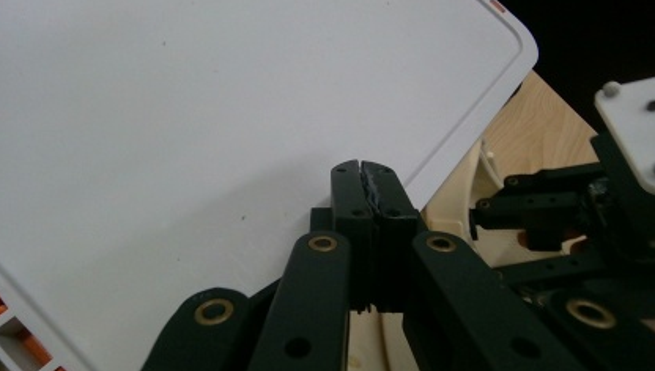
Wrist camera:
estimated depth of point (323, 222) = 0.089 m
range to point (59, 69) = 0.101 m
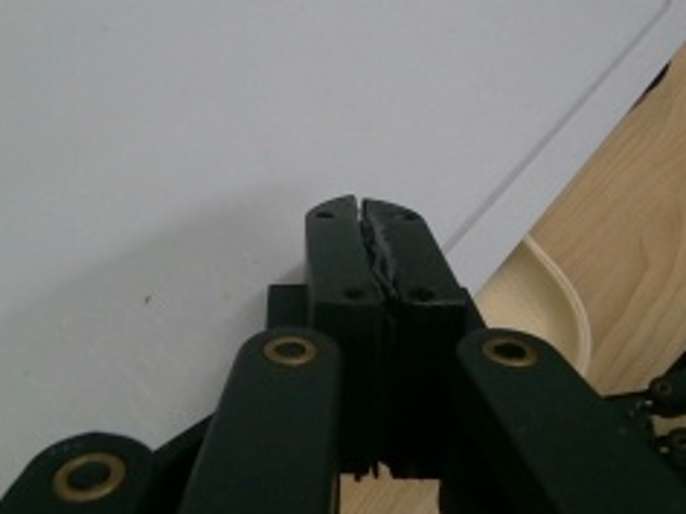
estimated depth of point (27, 53) = 0.107 m
range to the lid near (117, 114) = 0.109 m
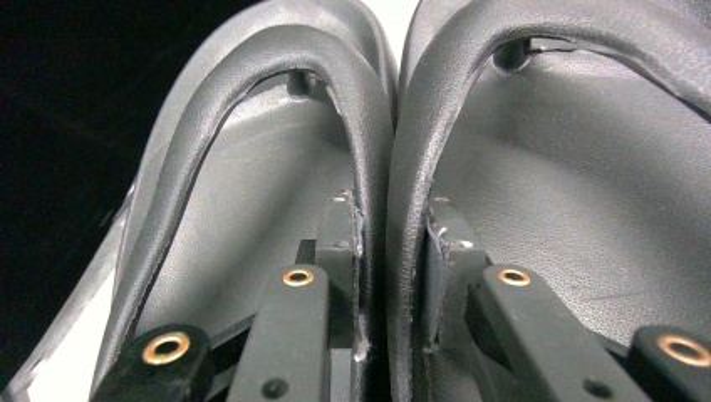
estimated depth of point (81, 64) = 0.820 m
range to point (337, 258) = 0.080 m
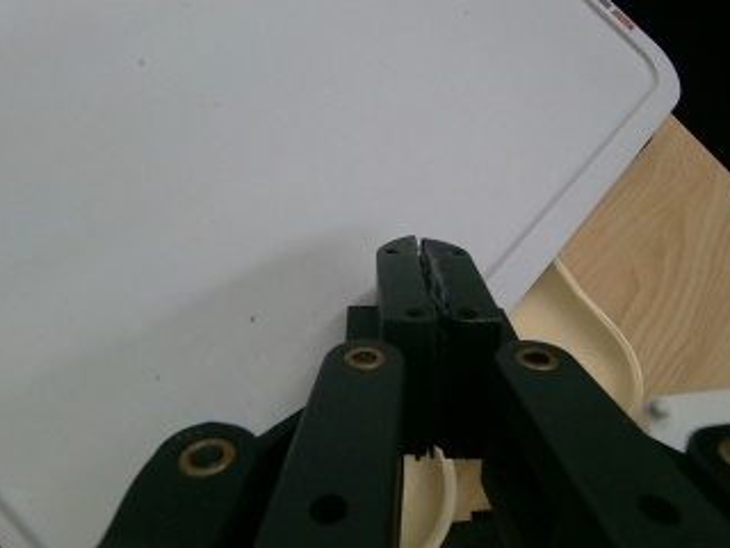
estimated depth of point (144, 117) = 0.110 m
range to point (642, 113) = 0.165 m
